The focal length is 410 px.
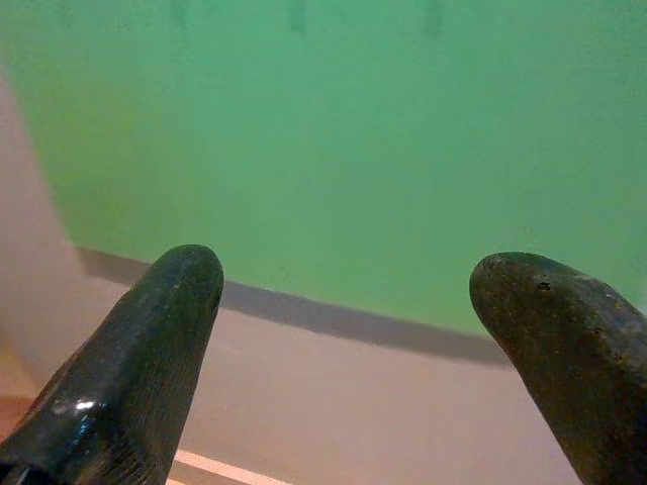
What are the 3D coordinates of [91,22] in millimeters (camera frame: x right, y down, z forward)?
(-196, -187, 358)

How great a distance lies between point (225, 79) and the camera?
1.106 feet

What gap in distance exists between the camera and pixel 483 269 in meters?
0.094

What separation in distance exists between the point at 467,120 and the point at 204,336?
0.257 metres

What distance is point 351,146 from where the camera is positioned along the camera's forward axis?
327mm

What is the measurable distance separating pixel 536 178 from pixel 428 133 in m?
0.082

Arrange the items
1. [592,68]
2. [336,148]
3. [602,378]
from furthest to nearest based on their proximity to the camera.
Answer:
[336,148], [592,68], [602,378]

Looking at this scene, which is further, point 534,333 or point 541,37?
point 541,37

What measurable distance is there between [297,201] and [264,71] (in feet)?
0.368

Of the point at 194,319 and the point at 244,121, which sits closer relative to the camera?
the point at 194,319

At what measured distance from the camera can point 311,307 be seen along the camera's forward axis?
0.459 meters

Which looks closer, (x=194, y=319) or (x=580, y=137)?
(x=194, y=319)

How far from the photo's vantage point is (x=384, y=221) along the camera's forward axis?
350mm

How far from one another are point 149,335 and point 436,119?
0.898 ft

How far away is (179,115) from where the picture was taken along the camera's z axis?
0.374 metres

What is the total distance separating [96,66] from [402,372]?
0.436 meters

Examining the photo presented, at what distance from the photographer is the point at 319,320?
467 mm

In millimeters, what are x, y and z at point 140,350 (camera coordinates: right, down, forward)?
(-27, 17, 62)

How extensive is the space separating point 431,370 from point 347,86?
303 millimetres

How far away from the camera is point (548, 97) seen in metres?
0.262

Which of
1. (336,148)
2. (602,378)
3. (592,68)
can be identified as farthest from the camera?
(336,148)

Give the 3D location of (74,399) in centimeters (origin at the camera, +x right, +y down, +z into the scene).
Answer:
(-3.2, 2.1, 5.5)

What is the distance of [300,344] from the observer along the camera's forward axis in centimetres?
50.2
